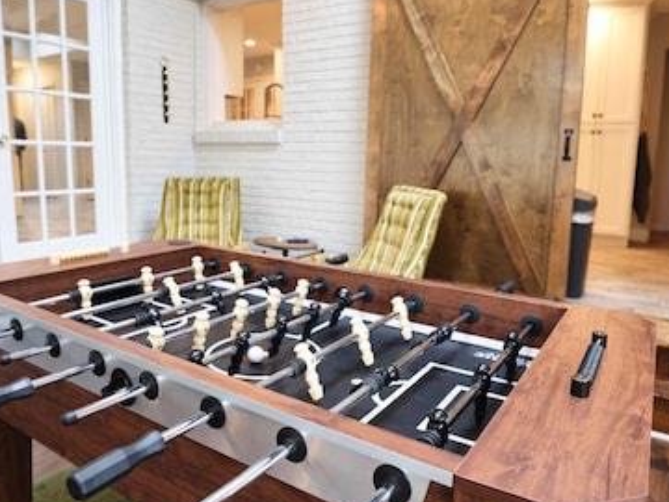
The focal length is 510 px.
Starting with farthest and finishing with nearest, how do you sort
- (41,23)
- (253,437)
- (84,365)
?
(41,23), (84,365), (253,437)

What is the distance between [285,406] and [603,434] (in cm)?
41

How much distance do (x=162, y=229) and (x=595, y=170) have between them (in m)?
3.82

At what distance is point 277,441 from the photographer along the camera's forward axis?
0.70 metres

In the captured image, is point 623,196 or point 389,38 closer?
point 389,38

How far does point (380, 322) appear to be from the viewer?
3.84 feet

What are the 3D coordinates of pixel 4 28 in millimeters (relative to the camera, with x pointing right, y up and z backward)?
(-2027, 1367, -3140)

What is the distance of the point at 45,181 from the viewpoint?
3.46 meters

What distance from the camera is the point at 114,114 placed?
376 centimetres

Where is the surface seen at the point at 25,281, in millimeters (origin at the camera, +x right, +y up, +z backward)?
(-815, -80, -1362)

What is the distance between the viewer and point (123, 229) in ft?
12.8

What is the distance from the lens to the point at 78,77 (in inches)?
141

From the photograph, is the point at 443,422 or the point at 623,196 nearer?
the point at 443,422

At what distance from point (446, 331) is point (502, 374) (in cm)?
16

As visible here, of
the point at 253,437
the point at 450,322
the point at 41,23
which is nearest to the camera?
the point at 253,437

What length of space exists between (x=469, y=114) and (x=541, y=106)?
0.38 m

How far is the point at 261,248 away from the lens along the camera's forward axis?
369 cm

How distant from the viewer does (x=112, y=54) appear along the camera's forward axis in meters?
3.69

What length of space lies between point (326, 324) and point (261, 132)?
108 inches

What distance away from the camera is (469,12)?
9.10 feet

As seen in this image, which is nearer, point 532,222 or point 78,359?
point 78,359

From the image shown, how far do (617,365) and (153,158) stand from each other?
3.71 m

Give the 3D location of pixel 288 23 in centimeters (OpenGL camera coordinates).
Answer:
(-32, 159, -353)
